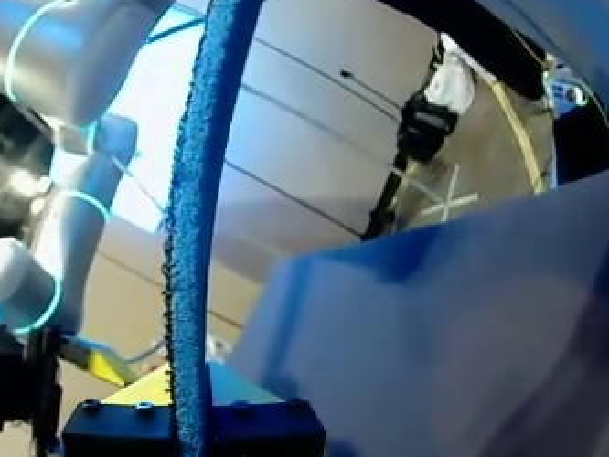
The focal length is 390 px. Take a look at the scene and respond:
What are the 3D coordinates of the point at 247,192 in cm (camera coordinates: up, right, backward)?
(20.4, -32.3, -219.7)

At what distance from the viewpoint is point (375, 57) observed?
237.9 cm

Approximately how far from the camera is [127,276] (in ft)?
6.810

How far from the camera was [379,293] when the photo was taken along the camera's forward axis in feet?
1.533

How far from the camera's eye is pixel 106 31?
11.74 inches

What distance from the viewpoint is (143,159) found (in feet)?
5.331

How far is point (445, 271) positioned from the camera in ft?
1.197

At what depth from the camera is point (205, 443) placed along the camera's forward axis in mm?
69

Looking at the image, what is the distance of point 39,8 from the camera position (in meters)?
0.261

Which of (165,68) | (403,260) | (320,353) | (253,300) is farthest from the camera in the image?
(253,300)

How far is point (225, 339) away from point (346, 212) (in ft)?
3.388

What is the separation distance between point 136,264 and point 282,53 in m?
1.566

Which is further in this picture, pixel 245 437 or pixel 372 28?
pixel 372 28

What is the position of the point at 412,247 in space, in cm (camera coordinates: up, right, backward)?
(-2.3, 12.9, -44.6)

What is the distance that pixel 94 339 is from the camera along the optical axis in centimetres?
206.2

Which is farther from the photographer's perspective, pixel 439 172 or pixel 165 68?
pixel 439 172

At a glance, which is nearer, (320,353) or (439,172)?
(320,353)

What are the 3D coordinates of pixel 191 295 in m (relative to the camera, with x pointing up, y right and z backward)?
(-0.011, -0.019, -0.063)

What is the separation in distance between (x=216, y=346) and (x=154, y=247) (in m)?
0.673

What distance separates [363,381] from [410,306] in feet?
0.304

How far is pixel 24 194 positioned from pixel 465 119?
19.871 feet

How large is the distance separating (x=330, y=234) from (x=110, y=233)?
1298 mm

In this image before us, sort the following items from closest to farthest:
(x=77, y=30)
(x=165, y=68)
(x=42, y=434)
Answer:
1. (x=42, y=434)
2. (x=77, y=30)
3. (x=165, y=68)
